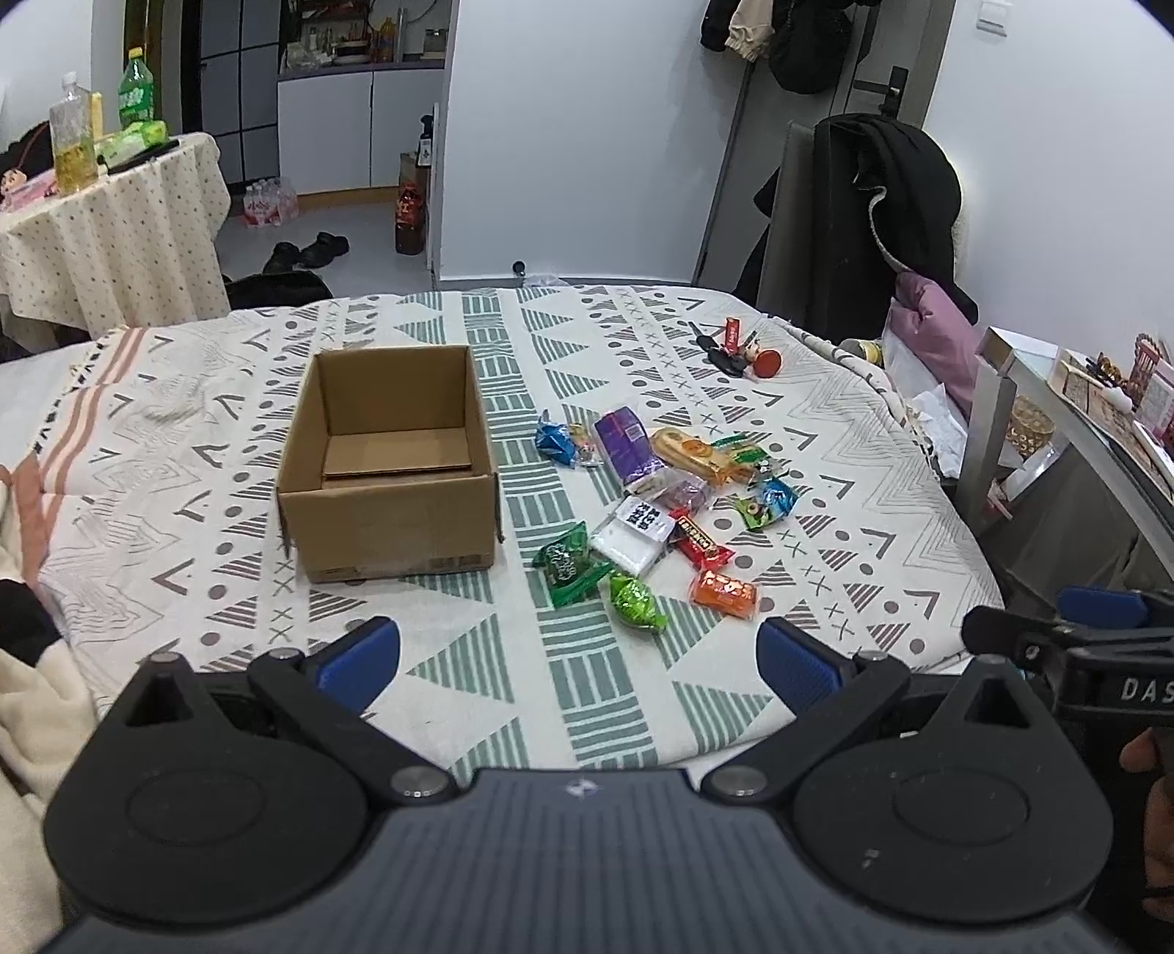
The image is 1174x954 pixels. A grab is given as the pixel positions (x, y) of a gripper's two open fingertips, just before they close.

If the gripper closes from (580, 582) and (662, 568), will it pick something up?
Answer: No

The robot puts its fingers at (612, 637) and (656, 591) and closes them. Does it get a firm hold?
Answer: Yes

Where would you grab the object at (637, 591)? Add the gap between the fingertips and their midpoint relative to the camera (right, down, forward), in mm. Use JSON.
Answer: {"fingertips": [[602, 631], [657, 591]], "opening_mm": 62, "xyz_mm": [41, 96, 420]}

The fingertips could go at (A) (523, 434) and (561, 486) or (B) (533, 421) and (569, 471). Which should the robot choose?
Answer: B

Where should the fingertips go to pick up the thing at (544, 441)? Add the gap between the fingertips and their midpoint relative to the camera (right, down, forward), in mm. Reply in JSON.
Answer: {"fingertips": [[534, 459], [595, 427]], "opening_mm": 87, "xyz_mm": [-13, -48, 561]}

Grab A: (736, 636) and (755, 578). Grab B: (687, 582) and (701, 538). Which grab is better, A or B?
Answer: A

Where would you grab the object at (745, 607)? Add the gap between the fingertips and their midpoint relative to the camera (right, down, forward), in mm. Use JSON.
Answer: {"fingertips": [[677, 584], [769, 611]], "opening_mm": 84, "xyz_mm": [122, 92, 442]}

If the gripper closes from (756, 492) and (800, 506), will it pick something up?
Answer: Yes

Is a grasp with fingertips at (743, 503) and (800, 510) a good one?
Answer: Yes

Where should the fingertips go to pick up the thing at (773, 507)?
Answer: [[743, 495], [798, 519]]

